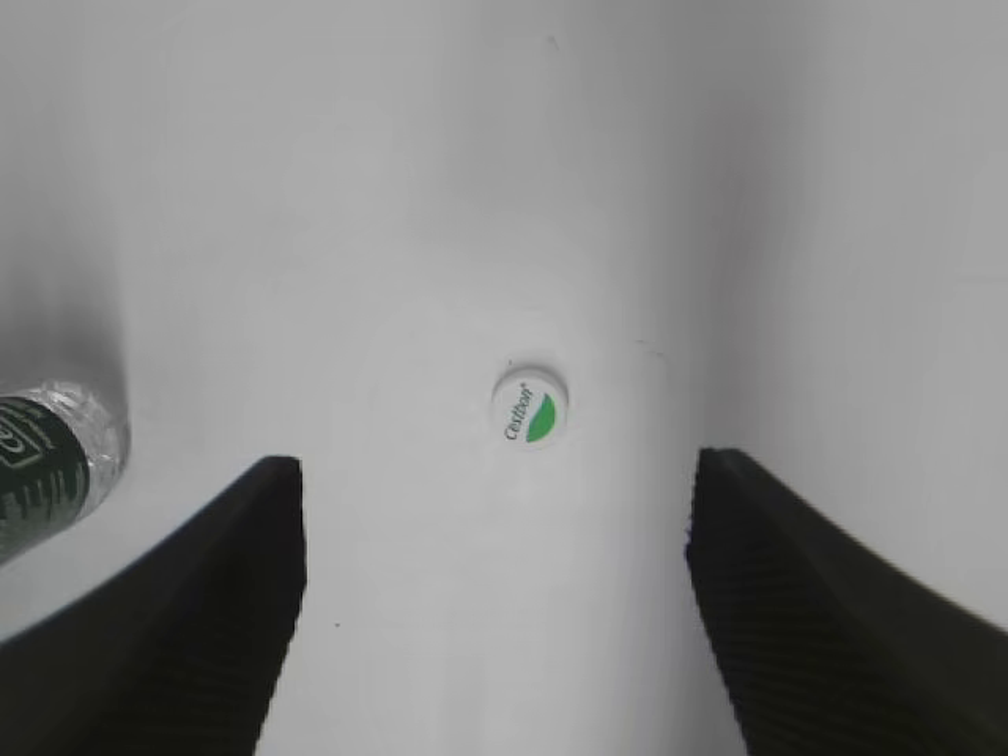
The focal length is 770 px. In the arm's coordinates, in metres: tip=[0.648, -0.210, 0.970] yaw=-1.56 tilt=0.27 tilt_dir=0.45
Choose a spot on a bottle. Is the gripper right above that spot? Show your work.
Bottle: at (65, 441)
Spot straight below the gripper: (545, 325)
Error right in the image: about -0.179 m
Error up in the image: about -0.041 m
Image right, in the arm's axes = (cos(yaw), sin(yaw)) = (cos(-1.56), sin(-1.56)) = (0.011, -1.000)
Image up, in the arm's axes = (-sin(yaw), cos(yaw)) = (1.000, 0.011)
Move = error right * image right + error up * image up = -0.179 * (0.011, -1.000) + (-0.041) * (1.000, 0.011) = (-0.043, 0.179) m
Target = tip + move = (0.648, -0.210) + (-0.043, 0.179) = (0.605, -0.031) m
Distance to move = sqrt((-0.043)^2 + 0.179^2) = 0.184 m
Lined up (within 0.02 m)? 0.184 >= 0.02, so no
